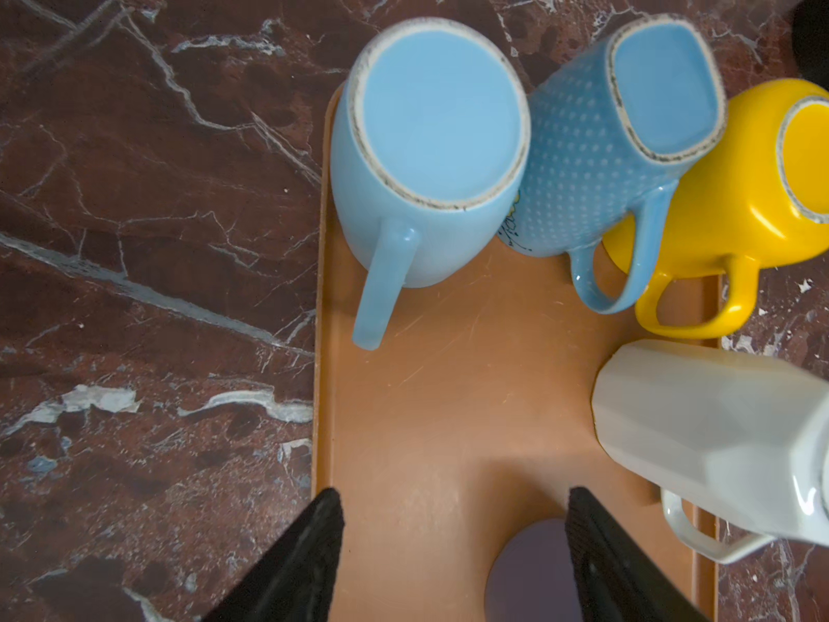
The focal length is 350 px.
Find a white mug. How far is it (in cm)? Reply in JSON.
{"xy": [752, 439], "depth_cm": 14.4}
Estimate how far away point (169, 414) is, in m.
0.183
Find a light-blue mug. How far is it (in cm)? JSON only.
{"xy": [627, 111], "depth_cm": 12.4}
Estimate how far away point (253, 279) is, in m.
0.193
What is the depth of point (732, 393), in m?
0.157
